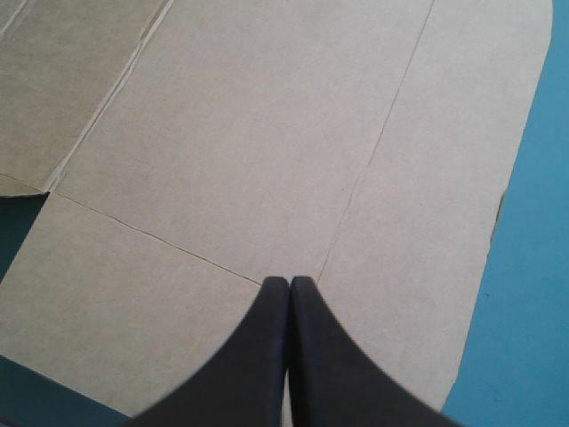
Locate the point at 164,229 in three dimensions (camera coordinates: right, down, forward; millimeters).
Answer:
(-78, 24, 287)

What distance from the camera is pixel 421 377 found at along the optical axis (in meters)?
0.27

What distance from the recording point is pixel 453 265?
29.4cm

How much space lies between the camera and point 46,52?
1.041 feet

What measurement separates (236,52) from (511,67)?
211 mm

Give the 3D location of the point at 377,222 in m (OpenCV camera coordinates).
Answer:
(0.064, 0.020, 0.299)

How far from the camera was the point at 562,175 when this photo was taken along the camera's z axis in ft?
1.04

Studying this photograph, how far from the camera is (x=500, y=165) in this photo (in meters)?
0.32

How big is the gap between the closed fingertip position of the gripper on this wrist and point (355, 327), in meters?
0.17

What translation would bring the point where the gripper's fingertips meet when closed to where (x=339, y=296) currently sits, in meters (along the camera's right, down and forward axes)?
(0.034, 0.035, 0.160)

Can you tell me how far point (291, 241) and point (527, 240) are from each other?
0.532ft

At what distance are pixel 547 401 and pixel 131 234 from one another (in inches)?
11.10

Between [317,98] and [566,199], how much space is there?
0.19 meters

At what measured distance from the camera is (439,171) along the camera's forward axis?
313 mm

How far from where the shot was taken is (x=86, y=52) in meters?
0.32

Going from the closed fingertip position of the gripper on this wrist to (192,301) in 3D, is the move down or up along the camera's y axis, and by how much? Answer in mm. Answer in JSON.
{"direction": "down", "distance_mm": 35}

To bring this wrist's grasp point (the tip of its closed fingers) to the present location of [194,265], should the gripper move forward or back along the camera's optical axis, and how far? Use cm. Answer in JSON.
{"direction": "forward", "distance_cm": 15.9}

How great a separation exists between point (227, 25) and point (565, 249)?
0.949 feet

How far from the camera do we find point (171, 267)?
28.0 cm

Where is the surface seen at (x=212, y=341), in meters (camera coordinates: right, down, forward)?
(-0.044, 0.090, 0.269)

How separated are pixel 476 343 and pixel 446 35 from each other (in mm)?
228

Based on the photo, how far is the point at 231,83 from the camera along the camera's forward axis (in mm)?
320
